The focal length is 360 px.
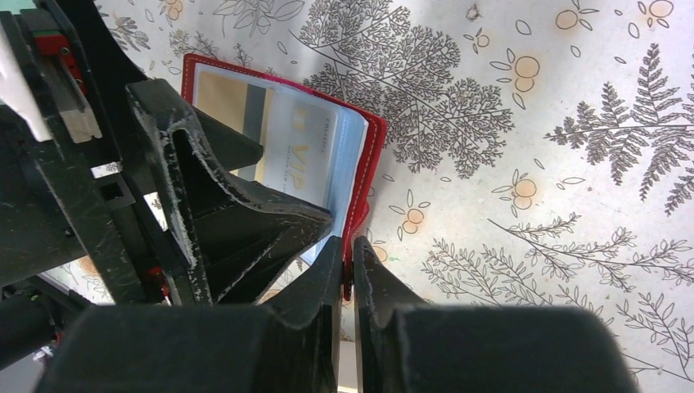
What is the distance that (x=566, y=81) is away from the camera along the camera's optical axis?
0.16m

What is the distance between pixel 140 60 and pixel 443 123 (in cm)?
21.8

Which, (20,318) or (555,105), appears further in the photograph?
(20,318)

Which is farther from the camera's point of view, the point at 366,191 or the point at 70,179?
the point at 366,191

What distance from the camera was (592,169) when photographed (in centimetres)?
17.1

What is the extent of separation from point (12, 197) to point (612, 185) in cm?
23.5

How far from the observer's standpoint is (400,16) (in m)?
0.18

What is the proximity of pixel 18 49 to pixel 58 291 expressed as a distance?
0.39 m

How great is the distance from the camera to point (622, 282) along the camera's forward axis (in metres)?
0.18

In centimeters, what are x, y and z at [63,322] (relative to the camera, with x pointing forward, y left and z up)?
(38.1, 31.2, -13.2)

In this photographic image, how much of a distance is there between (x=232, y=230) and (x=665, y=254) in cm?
20.2

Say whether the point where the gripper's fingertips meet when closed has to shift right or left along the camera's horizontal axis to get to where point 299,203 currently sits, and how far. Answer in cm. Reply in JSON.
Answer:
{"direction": "left", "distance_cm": 2.2}

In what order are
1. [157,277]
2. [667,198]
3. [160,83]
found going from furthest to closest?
[667,198], [157,277], [160,83]

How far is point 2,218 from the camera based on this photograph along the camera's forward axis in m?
0.10

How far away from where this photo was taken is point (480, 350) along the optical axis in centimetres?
3.1

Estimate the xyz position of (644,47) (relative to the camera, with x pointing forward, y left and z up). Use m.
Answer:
(0.151, -0.127, 0.066)

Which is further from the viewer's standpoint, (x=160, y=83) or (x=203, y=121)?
(x=203, y=121)

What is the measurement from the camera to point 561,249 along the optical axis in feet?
0.61

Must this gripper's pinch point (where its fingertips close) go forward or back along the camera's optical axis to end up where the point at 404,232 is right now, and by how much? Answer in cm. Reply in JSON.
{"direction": "forward", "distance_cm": 6.6}

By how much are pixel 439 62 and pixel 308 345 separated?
0.17m

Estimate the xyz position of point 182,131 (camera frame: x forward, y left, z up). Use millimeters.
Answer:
(88, 42, 17)

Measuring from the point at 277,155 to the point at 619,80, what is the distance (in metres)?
0.18

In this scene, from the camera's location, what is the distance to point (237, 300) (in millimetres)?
153

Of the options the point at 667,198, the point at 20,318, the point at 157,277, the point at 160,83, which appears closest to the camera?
the point at 160,83

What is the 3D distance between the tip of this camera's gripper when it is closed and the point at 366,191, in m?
0.04

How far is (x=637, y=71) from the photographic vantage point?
154mm

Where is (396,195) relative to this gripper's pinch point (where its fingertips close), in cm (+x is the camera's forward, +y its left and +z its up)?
(6.1, -2.8, 2.1)
